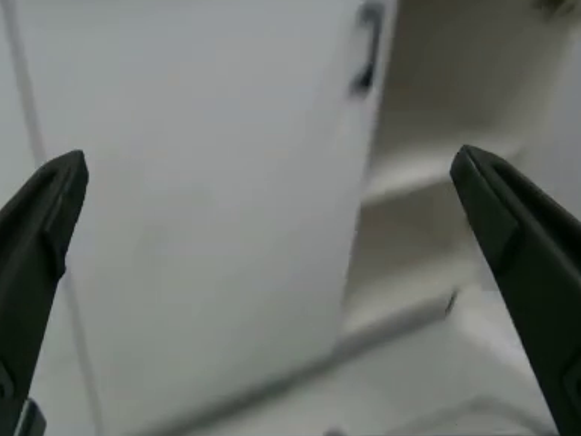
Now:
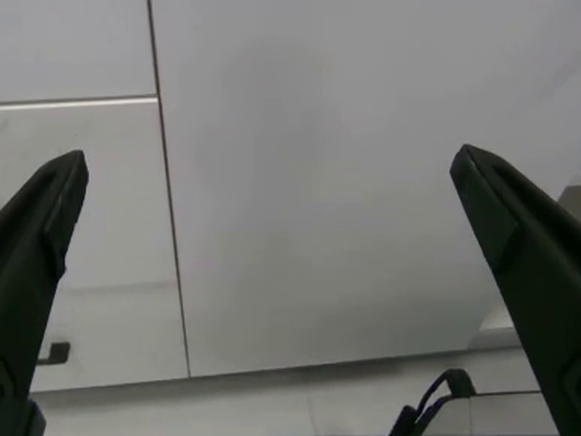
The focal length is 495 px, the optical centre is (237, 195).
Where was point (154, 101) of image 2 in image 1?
hidden
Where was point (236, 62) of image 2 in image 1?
[103, 150]
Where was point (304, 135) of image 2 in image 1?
[164, 197]
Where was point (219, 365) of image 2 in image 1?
[129, 427]
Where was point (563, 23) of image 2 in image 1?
[318, 92]
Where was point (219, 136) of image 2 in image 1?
[98, 210]
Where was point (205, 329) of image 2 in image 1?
[111, 391]
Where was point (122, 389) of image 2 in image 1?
out of view
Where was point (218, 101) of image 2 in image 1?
[93, 182]
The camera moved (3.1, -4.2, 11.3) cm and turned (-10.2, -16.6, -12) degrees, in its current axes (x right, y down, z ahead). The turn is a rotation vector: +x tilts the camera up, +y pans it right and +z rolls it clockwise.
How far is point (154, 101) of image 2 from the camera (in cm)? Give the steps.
Match in image 1: hidden, so can't triangulate
Depth by eye ≈ 37.1 cm
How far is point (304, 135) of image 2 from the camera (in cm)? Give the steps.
Match in image 1: (164, 197)
Lens distortion: small
Without the rotation = (164, 197) rotated by (10.2, 16.6, 12) degrees = (318, 108)
Parallax in y = 108 - 135 = -27 px
Pixels from centre = 108 - 195 = -87 px
Depth = (focal length × move down - pixels from centre × move ahead) / parallax = (495 × (-4.2) - (-87) × 11.3) / (-27) = (-2079 - (-983.1)) / (-27) = -1095.9 / (-27) = 40.6 cm
